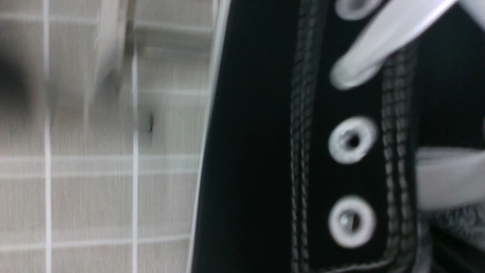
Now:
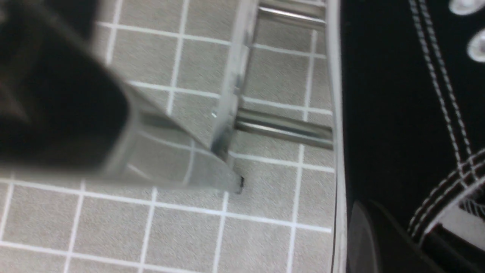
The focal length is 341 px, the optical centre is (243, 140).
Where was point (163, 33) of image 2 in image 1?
out of view
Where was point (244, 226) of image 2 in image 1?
[161, 166]
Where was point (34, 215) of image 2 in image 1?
out of view
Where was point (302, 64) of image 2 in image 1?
out of view
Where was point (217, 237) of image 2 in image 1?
[133, 183]
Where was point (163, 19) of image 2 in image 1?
out of view
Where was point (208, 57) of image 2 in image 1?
out of view
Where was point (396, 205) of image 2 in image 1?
on the gripper
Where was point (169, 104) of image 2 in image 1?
[45, 36]
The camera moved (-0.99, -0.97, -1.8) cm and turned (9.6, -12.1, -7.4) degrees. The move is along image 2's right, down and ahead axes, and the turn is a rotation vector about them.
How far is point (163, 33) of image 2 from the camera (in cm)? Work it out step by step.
In image 1: out of view, so can't triangulate
Estimated depth ≈ 24.3 cm
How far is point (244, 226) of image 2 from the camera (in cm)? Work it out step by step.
In image 1: (161, 166)
Lens distortion: small
With the camera's turn undone = (161, 166) rotated by (-9.6, 12.1, 7.4) degrees = (227, 217)
Shift in x = 227 − 244 = -17 px
Pixels from centre = 227 − 243 = -16 px
Depth = (focal length × move right − pixels from centre × move ahead) / shift = (341 × (-0.99) − (-16) × (-1.8)) / (-17) = (-337.59 − 28.8) / (-17) = -366.39 / (-17) = 21.6 cm
